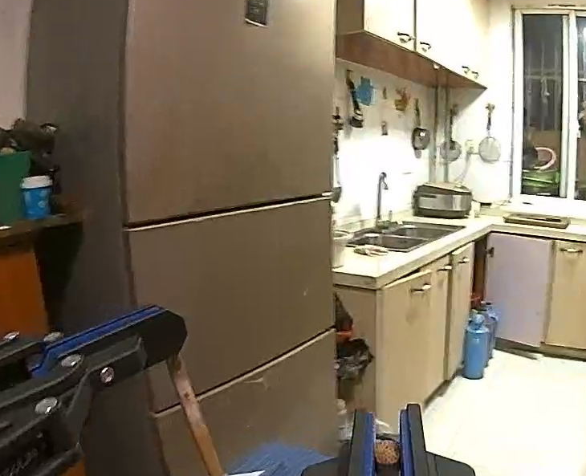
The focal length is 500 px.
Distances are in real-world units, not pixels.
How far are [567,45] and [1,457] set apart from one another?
11.556ft

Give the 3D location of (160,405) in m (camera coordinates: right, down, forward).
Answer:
(-0.259, 0.306, 0.874)

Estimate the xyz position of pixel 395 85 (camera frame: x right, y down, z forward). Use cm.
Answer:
(57.4, -90.9, 278.6)

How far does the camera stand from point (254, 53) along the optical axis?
95.3cm

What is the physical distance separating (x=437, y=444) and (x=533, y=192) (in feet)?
6.48

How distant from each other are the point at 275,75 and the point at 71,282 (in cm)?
62.4

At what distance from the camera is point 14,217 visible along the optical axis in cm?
85.0

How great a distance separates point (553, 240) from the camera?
2.53m

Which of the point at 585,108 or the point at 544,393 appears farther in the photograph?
the point at 585,108

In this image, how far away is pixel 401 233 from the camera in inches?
93.51

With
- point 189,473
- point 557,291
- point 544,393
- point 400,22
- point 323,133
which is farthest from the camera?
point 557,291

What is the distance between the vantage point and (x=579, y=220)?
2.76 meters

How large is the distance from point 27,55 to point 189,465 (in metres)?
1.10

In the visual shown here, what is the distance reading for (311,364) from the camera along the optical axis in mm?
1205

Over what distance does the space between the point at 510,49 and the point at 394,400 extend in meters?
2.44

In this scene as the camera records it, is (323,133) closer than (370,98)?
Yes

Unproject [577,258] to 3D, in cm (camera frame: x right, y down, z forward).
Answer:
(157.3, 8.6, 243.2)

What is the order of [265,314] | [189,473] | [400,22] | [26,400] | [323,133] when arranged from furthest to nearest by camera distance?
[400,22]
[323,133]
[265,314]
[189,473]
[26,400]

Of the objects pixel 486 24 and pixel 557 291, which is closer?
pixel 557 291

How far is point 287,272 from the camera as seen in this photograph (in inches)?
43.75

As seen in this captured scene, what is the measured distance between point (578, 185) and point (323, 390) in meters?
2.57

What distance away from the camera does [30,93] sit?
3.668 feet

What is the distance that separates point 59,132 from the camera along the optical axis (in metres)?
0.99
